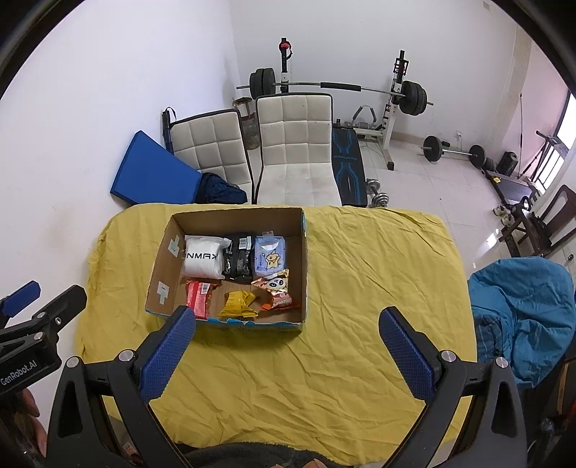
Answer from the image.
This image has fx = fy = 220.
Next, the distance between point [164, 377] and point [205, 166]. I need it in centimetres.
116.8 cm or so.
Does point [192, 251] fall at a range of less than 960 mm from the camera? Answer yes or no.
Yes.
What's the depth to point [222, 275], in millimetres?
The depth is 502 mm.
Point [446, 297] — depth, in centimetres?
Looks like 45.4 cm.
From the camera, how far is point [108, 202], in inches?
The depth is 24.7 in.
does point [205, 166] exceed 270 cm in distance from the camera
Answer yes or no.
No.
